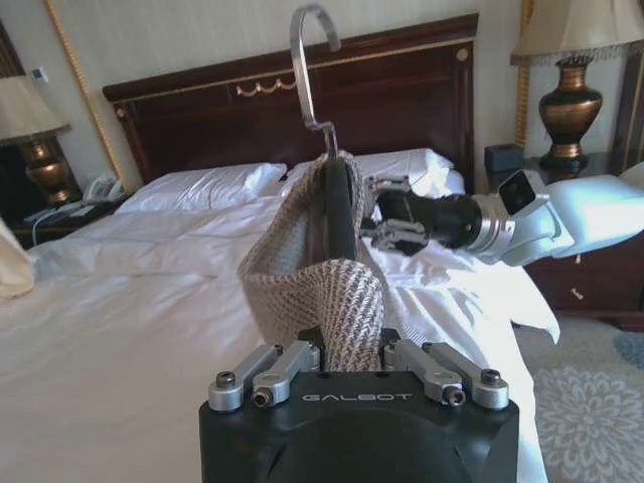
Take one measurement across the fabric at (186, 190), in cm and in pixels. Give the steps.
True size ≈ 78.8 cm
Endpoints: (128, 198), (278, 180)
Size in the image = √((278 − 128)² + (198 − 180)²) = 151 px
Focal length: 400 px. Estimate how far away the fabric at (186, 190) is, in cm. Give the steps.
Distance from the camera = focal length × true size ÷ size in the image = 400 × 78.8 ÷ 151 = 208.7 cm
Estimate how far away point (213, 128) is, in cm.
214.9
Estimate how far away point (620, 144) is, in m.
1.681
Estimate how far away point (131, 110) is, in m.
2.220
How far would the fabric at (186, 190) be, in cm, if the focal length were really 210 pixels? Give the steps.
Distance from the camera = focal length × true size ÷ size in the image = 210 × 78.8 ÷ 151 = 109.6 cm
